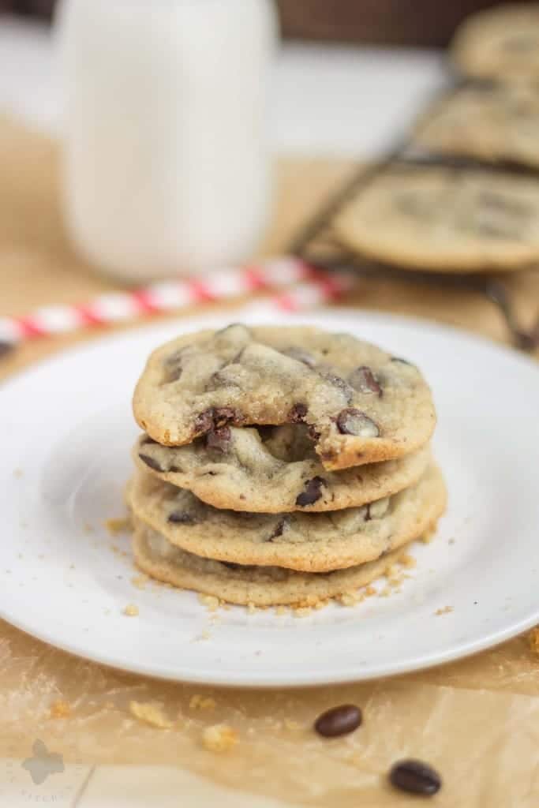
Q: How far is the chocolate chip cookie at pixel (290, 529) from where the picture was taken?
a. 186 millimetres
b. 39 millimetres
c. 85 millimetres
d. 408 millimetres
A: d. 408 millimetres
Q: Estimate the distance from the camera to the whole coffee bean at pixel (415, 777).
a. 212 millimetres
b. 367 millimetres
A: b. 367 millimetres
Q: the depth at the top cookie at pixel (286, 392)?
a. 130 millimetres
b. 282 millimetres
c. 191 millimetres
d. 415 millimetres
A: d. 415 millimetres
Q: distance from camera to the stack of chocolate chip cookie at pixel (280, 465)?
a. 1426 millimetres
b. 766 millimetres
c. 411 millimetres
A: c. 411 millimetres
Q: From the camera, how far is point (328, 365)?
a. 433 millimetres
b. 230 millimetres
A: a. 433 millimetres
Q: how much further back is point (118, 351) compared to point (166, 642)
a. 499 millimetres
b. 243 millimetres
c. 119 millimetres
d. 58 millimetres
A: c. 119 millimetres
